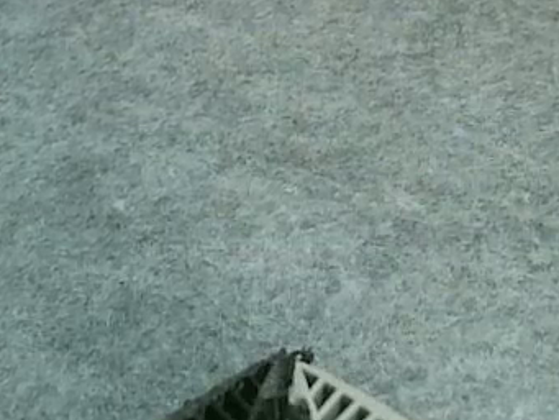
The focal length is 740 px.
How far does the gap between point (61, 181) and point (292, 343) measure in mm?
97

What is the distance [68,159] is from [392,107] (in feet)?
0.350

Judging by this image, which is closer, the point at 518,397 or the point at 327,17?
the point at 518,397

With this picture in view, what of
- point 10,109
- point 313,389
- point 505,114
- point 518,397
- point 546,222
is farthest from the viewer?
point 10,109

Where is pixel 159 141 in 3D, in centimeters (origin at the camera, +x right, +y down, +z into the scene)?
(-3.9, -2.2, 24.5)

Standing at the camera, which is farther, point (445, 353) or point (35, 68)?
point (35, 68)

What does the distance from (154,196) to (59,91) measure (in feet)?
0.204

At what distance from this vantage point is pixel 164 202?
23.0 centimetres

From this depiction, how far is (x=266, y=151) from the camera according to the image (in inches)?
9.27

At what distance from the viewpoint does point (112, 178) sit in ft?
0.784

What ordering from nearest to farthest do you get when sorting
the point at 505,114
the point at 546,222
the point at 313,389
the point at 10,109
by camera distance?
the point at 313,389
the point at 546,222
the point at 505,114
the point at 10,109

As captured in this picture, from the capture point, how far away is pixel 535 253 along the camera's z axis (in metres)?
0.200

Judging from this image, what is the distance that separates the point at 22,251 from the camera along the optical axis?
0.228 m

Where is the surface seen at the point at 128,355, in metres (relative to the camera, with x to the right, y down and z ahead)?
(-0.041, 0.040, 0.202)

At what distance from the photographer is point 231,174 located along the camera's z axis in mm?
232

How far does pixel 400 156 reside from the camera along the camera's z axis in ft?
0.743

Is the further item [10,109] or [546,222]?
[10,109]

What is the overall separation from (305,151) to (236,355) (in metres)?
0.071

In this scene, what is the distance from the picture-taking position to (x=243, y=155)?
0.776ft

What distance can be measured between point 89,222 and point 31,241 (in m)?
0.018

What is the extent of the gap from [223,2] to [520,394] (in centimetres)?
17.8

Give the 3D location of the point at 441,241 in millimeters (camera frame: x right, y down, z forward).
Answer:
(46, 9, 207)

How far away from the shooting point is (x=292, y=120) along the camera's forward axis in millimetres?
241
